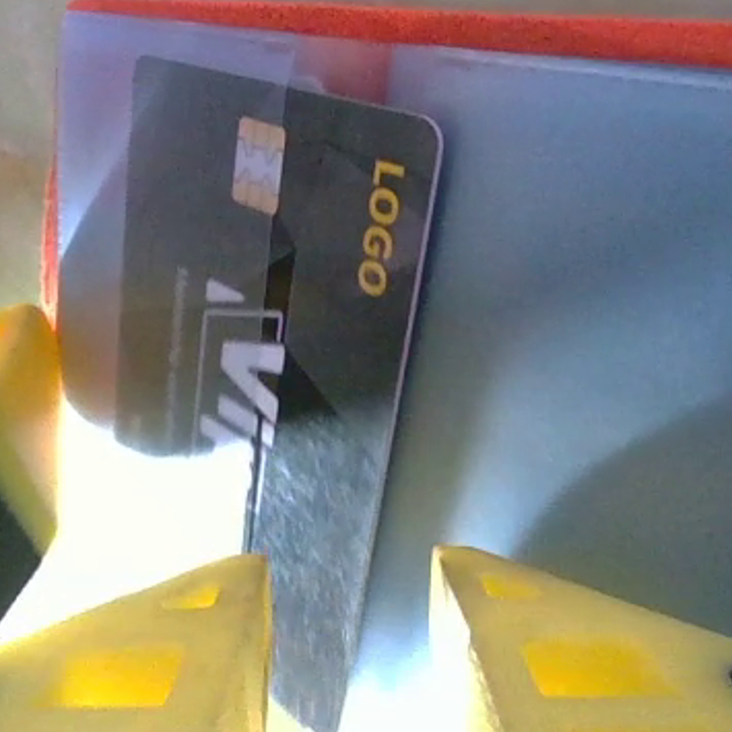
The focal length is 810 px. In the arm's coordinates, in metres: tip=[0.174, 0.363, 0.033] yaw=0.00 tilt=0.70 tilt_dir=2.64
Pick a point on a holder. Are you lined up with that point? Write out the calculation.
Holder: at (557, 38)
Going straight down, the gripper lands at: (424, 537)
Error right in the image ≈ 0.018 m
Error up in the image ≈ 0.062 m
Image right, in the arm's axes = (cos(yaw), sin(yaw)) = (cos(0.00), sin(0.00)) = (1.000, 0.000)
Image up, in the arm's axes = (-sin(yaw), cos(yaw)) = (0.000, 1.000)
Move = error right * image right + error up * image up = 0.018 * (1.000, 0.000) + 0.062 * (0.000, 1.000) = (0.018, 0.062) m
Target = tip + move = (0.174, 0.363) + (0.018, 0.062) = (0.192, 0.425) m
Length of the move = sqrt(0.018^2 + 0.062^2) = 0.065 m
Lined up (within 0.02 m)? 0.065 >= 0.02, so no
